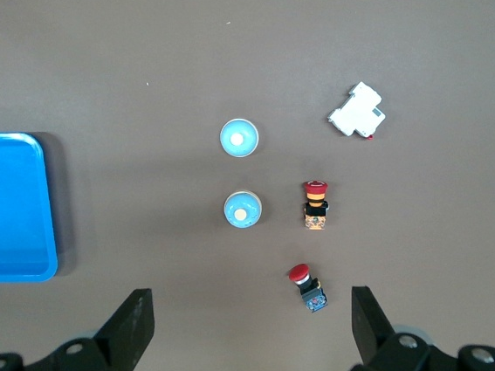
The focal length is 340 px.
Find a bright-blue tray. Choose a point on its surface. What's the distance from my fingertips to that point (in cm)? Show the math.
Where the fingertips would meet: at (252, 293), depth: about 16.4 cm
Bright-blue tray: at (24, 256), depth: about 61.4 cm
Forward = object depth - fingertip depth = 61.4 - 16.4 = 45.0 cm
Right of the fingertips: about -44.8 cm
Down from the fingertips: about 9.7 cm
Straight-line distance = sqrt(forward^2 + right^2 + down^2) = sqrt(45.0^2 + (-44.8)^2 + 9.7^2) = 64.2 cm
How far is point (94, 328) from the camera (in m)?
0.638
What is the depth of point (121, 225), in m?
0.602
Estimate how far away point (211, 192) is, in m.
0.588
